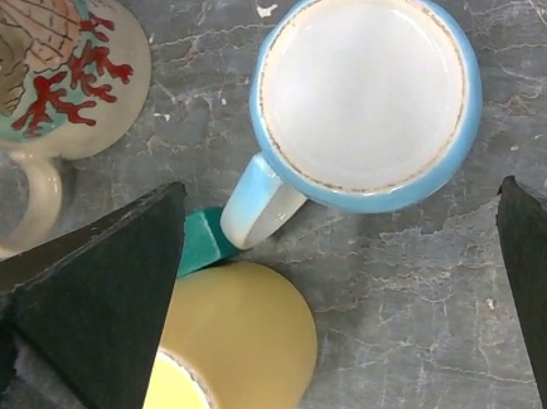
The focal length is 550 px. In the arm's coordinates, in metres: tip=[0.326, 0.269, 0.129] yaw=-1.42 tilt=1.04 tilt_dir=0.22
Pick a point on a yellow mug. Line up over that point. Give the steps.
Yellow mug: at (236, 358)
Where the gripper would land: (352, 197)
Offset right in the picture ≈ -0.041 m
Offset up in the picture ≈ -0.055 m
Picture right, in the arm's axes = (cos(yaw), sin(yaw)) = (cos(-1.42), sin(-1.42)) = (0.150, -0.989)
Picture up, in the arm's axes = (-sin(yaw), cos(yaw)) = (0.989, 0.150)
Move = offset right × picture right + offset up × picture up = -0.041 × (0.150, -0.989) + (-0.055) × (0.989, 0.150) = (-0.061, 0.032) m
New position = tip + move = (0.326, 0.269) + (-0.061, 0.032) = (0.265, 0.301) m
Distance to move = √((-0.061)² + 0.032²) = 0.069 m
Lined up to begin with (within 0.02 m)? 0.069 ≥ 0.02, so no
